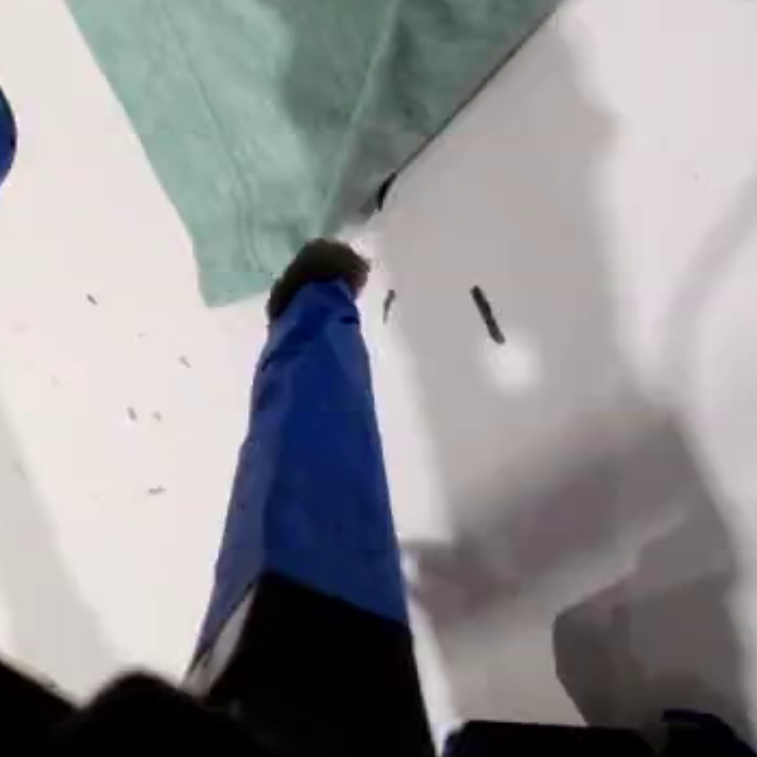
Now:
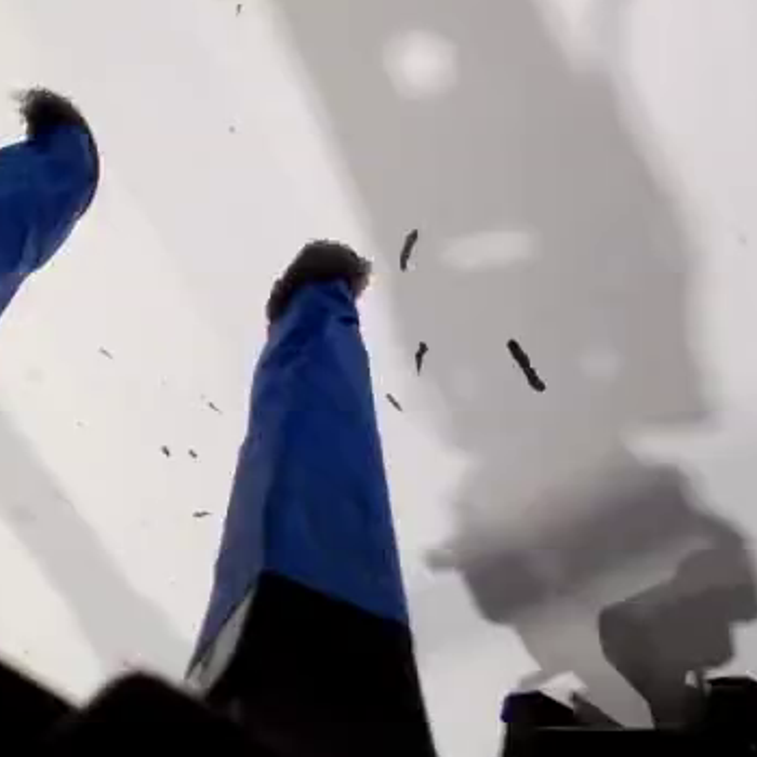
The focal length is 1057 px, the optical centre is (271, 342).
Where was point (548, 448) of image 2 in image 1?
[508, 411]
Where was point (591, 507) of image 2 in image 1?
[548, 481]
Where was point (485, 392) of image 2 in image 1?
[451, 344]
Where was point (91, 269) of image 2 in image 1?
[89, 205]
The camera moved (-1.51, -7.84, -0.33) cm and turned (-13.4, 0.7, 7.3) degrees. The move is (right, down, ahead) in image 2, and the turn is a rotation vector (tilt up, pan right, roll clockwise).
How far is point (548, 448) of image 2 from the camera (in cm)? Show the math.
Same point in image 1: (508, 411)
Lens distortion: small
Without the rotation = (508, 411) rotated by (13.4, -0.7, -7.3) degrees = (489, 132)
Shift in y = 132 - 448 = -316 px
Pixels from centre = 132 - 342 = -210 px
Depth = (focal length * move down - pixels from centre * move ahead) / shift = (1057 * (-7.84) - (-210) * (-0.33)) / (-316) = (-8286.88 - 69.3) / (-316) = -8356.18 / (-316) = 26.4 cm
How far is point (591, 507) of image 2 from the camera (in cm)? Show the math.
Same point in image 1: (548, 481)
Lens distortion: small
Without the rotation = (548, 481) rotated by (13.4, -0.7, -7.3) degrees = (534, 198)
Shift in y = 198 - 507 = -309 px
Pixels from centre = 198 - 342 = -144 px
Depth = (focal length * move down - pixels from centre * move ahead) / shift = (1057 * (-7.84) - (-144) * (-0.33)) / (-309) = (-8286.88 - 47.52) / (-309) = -8334.4 / (-309) = 27.0 cm
